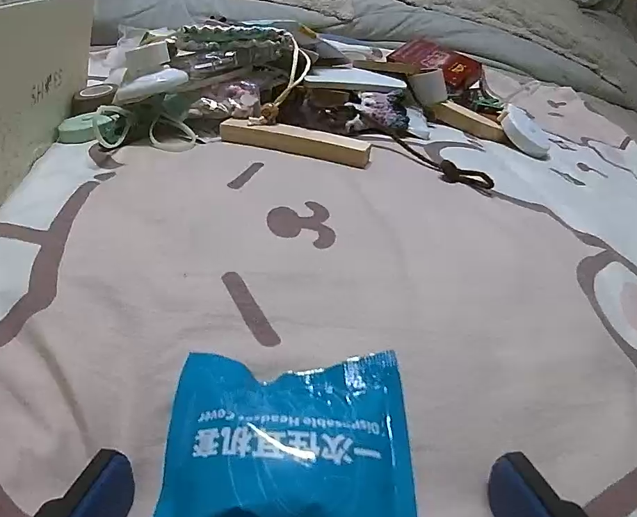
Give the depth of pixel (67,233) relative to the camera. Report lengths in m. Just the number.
0.168
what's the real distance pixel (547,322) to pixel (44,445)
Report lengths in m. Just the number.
0.181
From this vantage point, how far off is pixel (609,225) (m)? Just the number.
0.256
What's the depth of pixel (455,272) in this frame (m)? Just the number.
0.172
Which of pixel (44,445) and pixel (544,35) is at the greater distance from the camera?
pixel (544,35)
